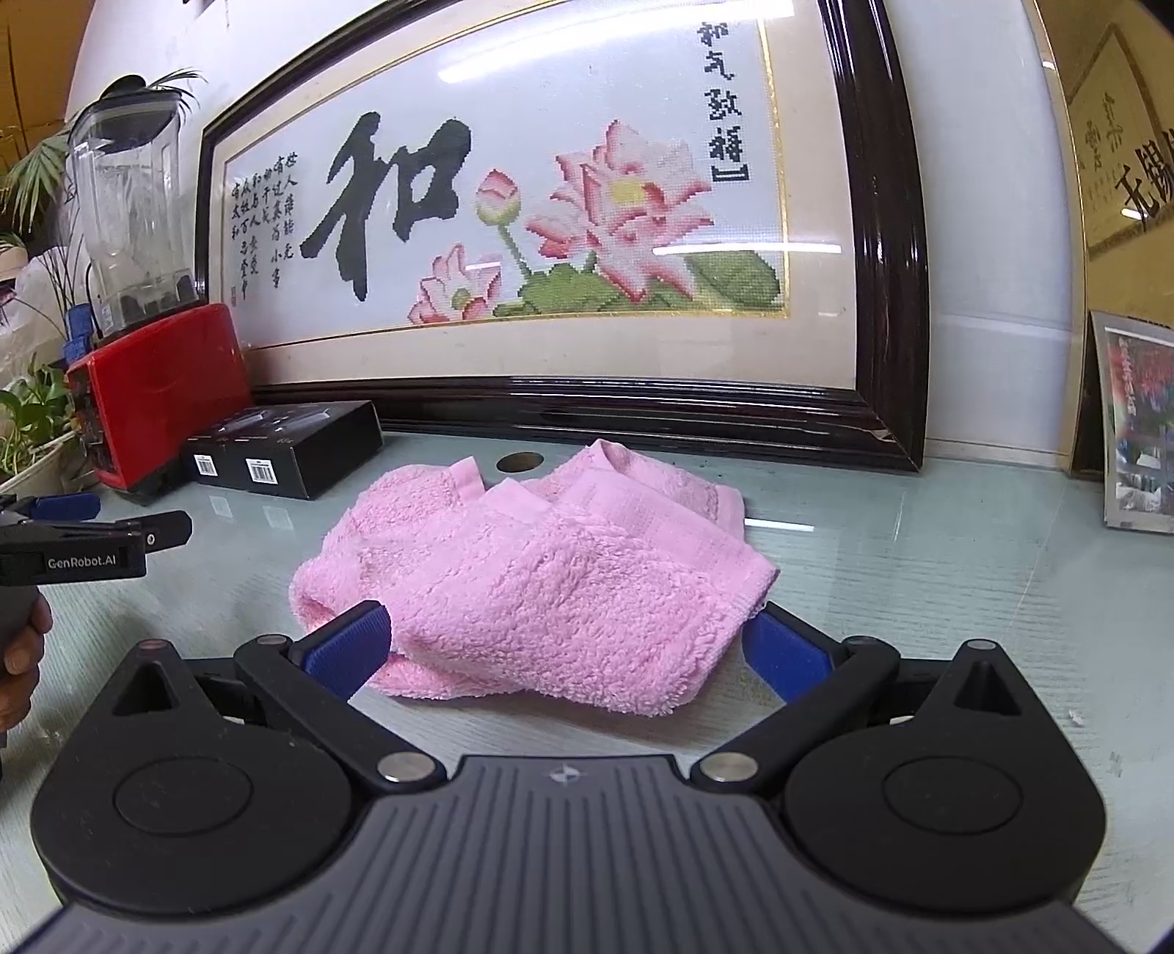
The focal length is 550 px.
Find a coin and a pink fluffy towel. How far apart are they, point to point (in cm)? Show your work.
Coin: at (519, 461), depth ~ 40.8 cm
Pink fluffy towel: at (543, 580), depth ~ 15.6 cm
Gap in the image plane ~ 5.3 cm
Depth gap = 40.8 - 15.6 = 25.2 cm
Distance = sqrt(gap in the image plane**2 + depth gap**2) = sqrt(5.3**2 + 25.2**2) = 25.8 cm
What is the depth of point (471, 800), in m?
0.050
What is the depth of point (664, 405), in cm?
37.2
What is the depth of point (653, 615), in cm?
14.9
